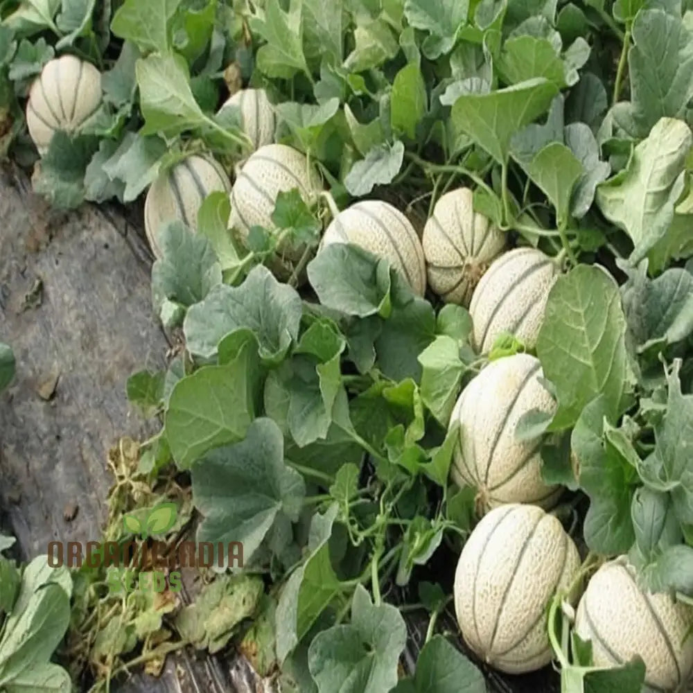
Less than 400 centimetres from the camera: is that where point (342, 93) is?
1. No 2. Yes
2. Yes
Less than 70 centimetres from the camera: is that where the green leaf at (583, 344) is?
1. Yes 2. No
2. No
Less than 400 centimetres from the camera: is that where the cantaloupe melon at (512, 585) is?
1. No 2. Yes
2. Yes
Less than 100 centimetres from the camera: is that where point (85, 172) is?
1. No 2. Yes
1. No
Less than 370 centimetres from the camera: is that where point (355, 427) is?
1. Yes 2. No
1. Yes
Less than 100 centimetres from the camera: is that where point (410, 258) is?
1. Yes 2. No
2. No
